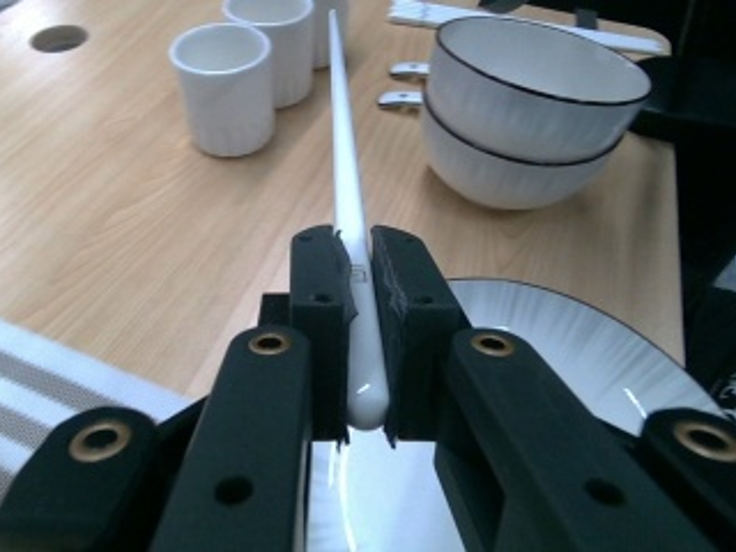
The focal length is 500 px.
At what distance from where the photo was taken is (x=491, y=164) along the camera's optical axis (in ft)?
0.893

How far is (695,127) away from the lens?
14.91 inches

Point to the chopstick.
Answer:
[346, 173]

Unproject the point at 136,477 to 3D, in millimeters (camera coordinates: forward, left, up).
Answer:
(53, 26, -22)

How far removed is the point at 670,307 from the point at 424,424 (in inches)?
10.30

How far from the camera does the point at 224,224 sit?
0.302 m

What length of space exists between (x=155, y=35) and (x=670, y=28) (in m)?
0.521

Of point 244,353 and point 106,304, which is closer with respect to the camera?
point 244,353

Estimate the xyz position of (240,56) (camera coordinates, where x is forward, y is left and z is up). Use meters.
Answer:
(0.329, 0.087, 0.149)

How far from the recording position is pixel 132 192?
0.311 m

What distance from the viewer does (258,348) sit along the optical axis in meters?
0.075

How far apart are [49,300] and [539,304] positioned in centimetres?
25.5

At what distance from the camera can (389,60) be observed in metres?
0.434

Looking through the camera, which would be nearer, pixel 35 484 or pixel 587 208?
pixel 35 484

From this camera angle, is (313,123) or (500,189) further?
(313,123)

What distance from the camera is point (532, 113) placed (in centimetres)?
24.5

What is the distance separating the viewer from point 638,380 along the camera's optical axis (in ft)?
0.765

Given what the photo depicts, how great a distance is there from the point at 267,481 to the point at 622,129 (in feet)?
0.885
